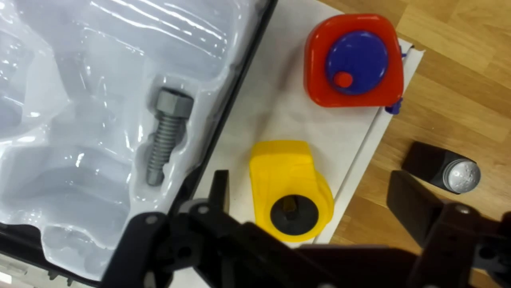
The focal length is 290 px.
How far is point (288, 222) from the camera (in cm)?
18.4
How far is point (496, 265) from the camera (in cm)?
11.3
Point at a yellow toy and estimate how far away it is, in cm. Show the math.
Location: (293, 200)
Edges: (252, 195), (328, 186)
Span in the image = √((328 - 252)² + (195 - 186)²) = 77 px
Physical span ≈ 4.7 cm
Distance = focal length · physical span / span in the image = 290 · 4.7 / 77 = 17.7 cm
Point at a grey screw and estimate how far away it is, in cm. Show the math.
Location: (174, 105)
Edges: (150, 185), (177, 94)
Span in the image = √((177 - 150)² + (185 - 94)²) = 95 px
Physical span ≈ 5.1 cm
Distance = focal length · physical span / span in the image = 290 · 5.1 / 95 = 15.6 cm
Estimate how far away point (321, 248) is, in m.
0.097
